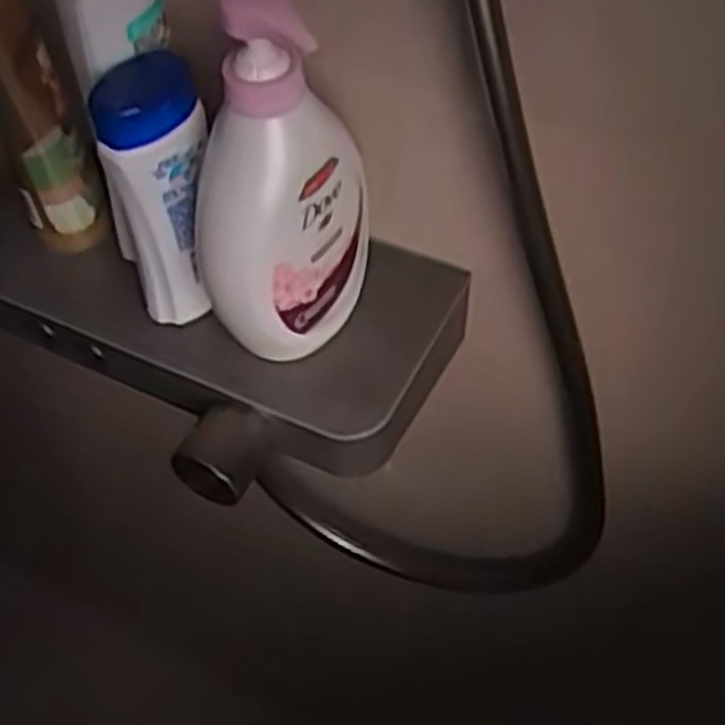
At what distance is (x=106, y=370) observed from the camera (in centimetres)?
60.1

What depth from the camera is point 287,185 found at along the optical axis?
470 mm

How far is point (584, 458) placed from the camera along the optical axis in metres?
0.697

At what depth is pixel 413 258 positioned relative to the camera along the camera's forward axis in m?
0.602

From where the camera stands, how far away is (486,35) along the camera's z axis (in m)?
0.435

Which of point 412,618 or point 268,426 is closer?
point 268,426

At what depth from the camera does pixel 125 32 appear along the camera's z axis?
1.565 ft

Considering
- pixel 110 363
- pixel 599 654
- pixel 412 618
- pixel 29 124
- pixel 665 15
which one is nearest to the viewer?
pixel 665 15

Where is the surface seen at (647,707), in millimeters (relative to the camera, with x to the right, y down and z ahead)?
(203, 246, 753)

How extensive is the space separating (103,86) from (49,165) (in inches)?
4.45

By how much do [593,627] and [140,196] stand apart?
1.542 ft

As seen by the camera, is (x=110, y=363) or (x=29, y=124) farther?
(x=110, y=363)

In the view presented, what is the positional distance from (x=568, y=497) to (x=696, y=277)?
0.977ft

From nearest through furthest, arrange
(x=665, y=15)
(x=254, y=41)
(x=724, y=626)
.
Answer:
(x=254, y=41)
(x=665, y=15)
(x=724, y=626)

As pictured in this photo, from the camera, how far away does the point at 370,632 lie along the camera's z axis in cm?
85.2

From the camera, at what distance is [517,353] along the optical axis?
642mm

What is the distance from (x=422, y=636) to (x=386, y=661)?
0.129 ft

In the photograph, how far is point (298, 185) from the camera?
470mm

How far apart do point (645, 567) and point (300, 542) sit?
0.942 ft

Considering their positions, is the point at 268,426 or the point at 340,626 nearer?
the point at 268,426

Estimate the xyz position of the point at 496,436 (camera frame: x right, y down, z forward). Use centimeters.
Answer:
(9.3, 5.2, 72.3)

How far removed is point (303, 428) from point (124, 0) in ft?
0.772

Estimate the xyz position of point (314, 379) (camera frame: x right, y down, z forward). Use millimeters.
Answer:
(-27, 9, 566)
